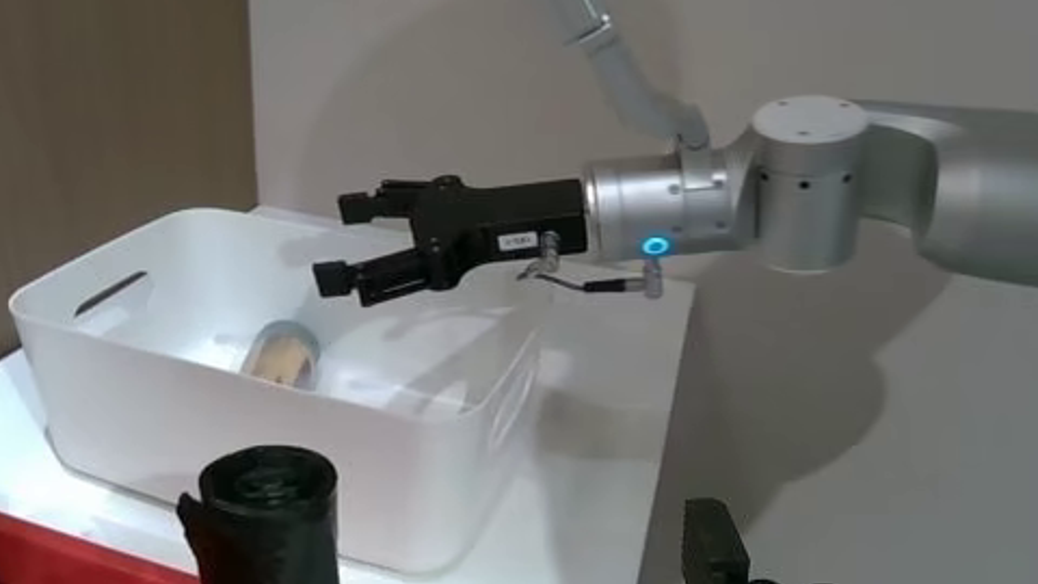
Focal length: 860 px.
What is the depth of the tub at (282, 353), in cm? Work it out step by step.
True span ~ 4.9 cm
Opposite edges: (251, 344), (316, 360)
Span in pixels = sqrt((316 - 251)**2 + (360 - 344)**2) = 67 px
Depth = focal length * true span / span in pixels = 860 * 4.9 / 67 = 62.9 cm
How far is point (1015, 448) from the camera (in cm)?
80.6
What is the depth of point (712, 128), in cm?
77.2
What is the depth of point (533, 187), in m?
0.480
